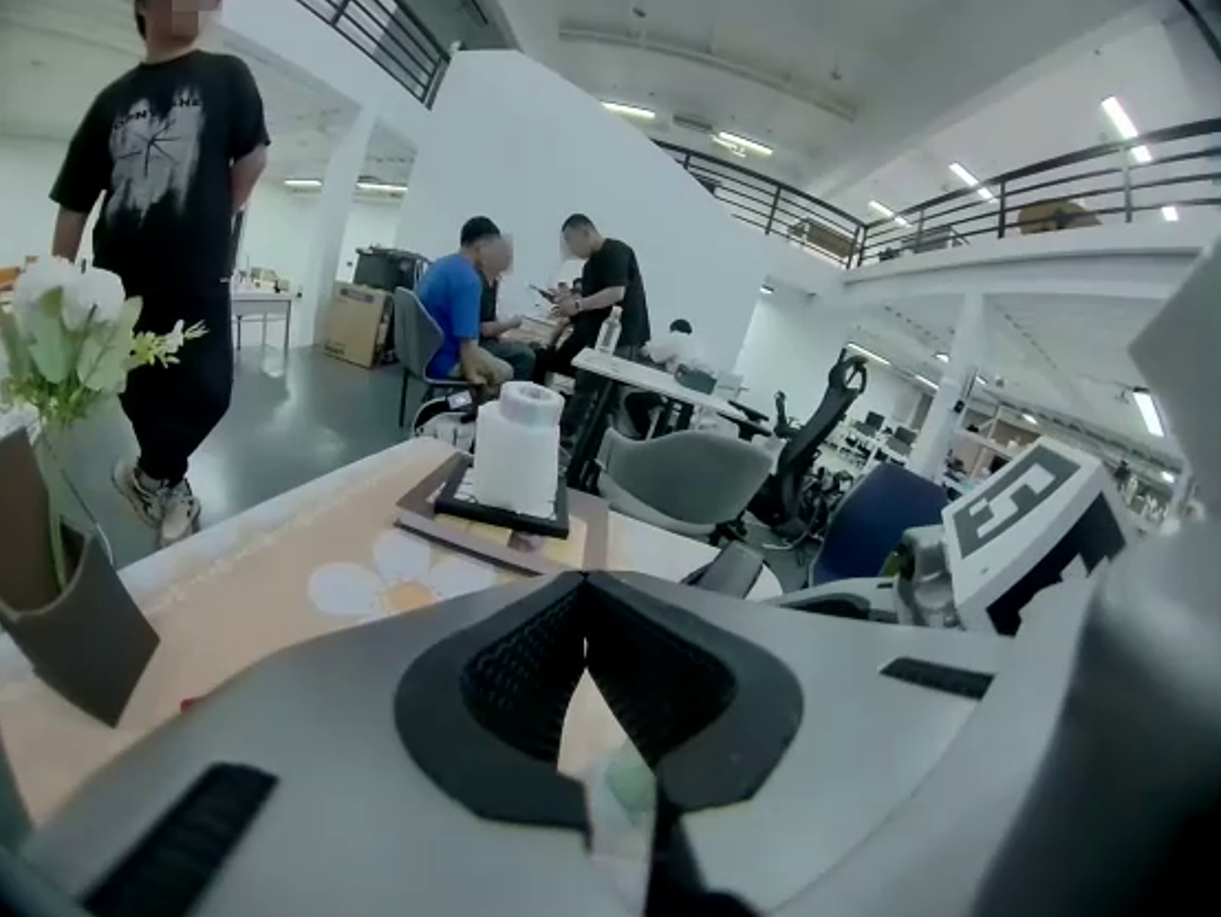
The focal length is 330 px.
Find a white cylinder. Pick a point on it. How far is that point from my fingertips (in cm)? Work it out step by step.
Where the fingertips would meet: at (602, 564), depth ≈ 11.0 cm
White cylinder: at (516, 433), depth ≈ 34.3 cm
Forward = object depth − fingertip depth = 34.3 − 11.0 = 23.3 cm
Right of the fingertips ≈ -7.3 cm
Down from the fingertips ≈ -3.1 cm
Straight-line distance = √(forward² + right² + down²) = √(23.3² + (-7.3)² + (-3.1)²) = 24.6 cm
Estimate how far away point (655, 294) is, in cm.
286.7
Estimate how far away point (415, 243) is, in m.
2.91
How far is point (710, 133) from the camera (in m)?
3.91
